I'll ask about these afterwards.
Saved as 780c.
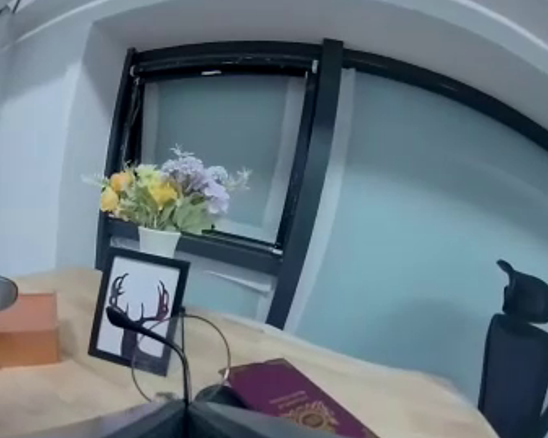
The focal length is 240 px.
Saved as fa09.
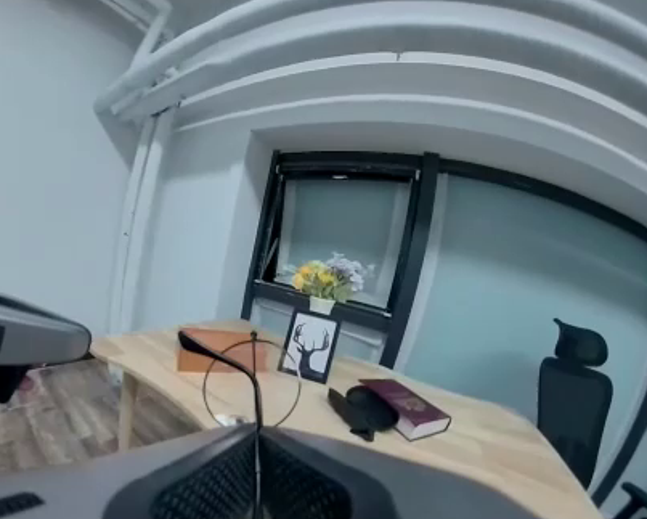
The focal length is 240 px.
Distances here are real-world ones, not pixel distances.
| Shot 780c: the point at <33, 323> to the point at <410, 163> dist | 125 centimetres. |
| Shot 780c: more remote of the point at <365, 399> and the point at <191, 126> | The point at <191, 126>. |
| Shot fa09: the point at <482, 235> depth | 123 centimetres. |
